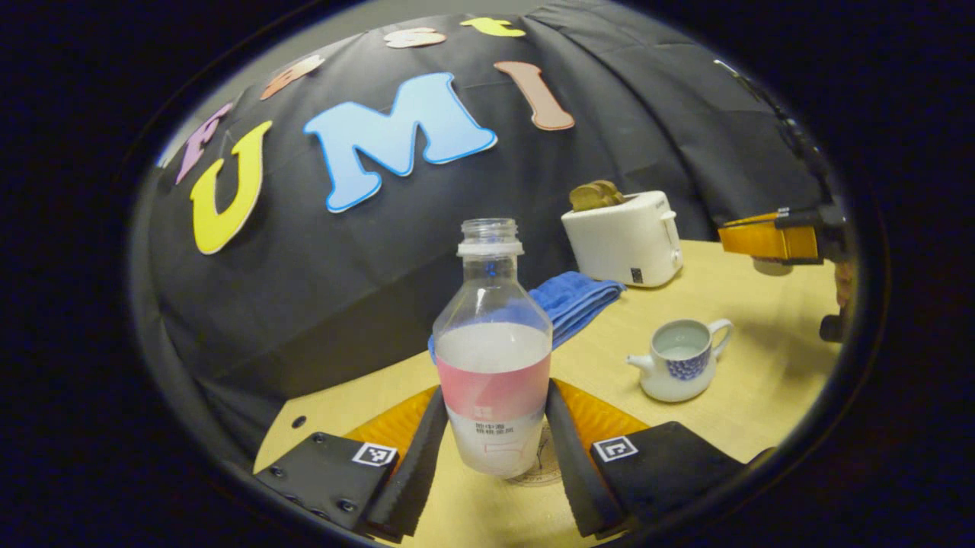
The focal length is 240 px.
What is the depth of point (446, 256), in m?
0.463
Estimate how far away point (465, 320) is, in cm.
10.4
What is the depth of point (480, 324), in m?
0.101
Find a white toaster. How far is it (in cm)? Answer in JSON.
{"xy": [624, 240], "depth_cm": 35.8}
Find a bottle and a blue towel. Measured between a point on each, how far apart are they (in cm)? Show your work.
Bottle: pixel (492, 326), depth ≈ 10.0 cm
Blue towel: pixel (573, 297), depth ≈ 40.0 cm
Offset across the image ≈ 14.7 cm
Depth offset = 40.0 - 10.0 = 30.0 cm
Total distance = sqrt(offset across the image^2 + depth offset^2) = sqrt(14.7^2 + 30.0^2) = 33.4 cm
